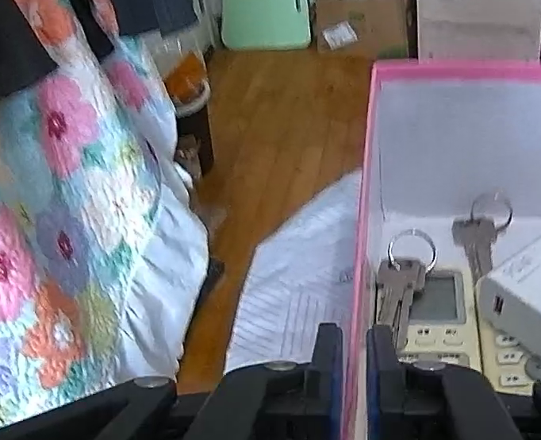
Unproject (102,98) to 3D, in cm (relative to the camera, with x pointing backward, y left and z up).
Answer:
(-102.6, 30.6, 21.6)

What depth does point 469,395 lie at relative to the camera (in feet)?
0.287

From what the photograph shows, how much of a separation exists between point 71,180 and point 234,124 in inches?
41.90

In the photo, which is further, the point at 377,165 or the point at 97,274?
the point at 97,274

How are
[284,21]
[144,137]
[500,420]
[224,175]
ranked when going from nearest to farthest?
[500,420] → [144,137] → [224,175] → [284,21]

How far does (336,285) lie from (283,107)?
176.4 cm

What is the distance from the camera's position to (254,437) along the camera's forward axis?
84 mm

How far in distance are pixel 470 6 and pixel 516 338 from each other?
1.893 m

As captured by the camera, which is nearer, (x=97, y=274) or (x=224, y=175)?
(x=97, y=274)

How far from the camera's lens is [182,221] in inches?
47.70

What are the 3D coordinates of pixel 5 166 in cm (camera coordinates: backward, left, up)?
(-83.1, 40.3, 7.7)

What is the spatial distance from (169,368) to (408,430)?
109.0 centimetres

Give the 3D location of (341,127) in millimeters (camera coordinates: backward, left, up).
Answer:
(-1890, -227, 299)

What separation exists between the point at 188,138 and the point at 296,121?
46.0cm

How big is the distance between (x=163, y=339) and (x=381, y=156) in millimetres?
866

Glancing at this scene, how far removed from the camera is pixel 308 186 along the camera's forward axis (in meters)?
1.676

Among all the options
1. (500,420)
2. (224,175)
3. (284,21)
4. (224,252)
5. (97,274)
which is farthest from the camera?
(284,21)

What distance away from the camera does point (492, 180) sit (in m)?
0.351

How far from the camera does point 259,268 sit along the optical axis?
36.9 cm

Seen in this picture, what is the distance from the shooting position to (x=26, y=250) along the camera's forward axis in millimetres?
768

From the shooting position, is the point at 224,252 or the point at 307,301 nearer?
the point at 307,301

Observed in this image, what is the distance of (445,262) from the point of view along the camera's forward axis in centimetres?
34.6

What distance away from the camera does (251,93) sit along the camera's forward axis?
7.099ft
